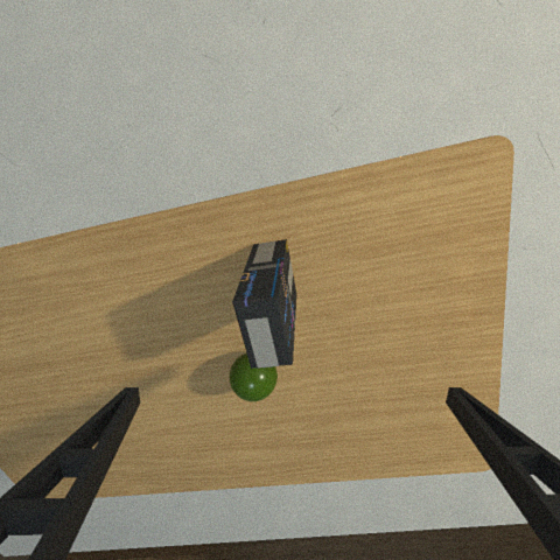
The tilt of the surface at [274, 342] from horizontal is 0 deg.
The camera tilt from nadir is 28 deg.
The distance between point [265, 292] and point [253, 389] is 8.3cm.
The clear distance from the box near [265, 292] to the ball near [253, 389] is 3.3cm.
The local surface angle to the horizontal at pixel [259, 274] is 90 deg.
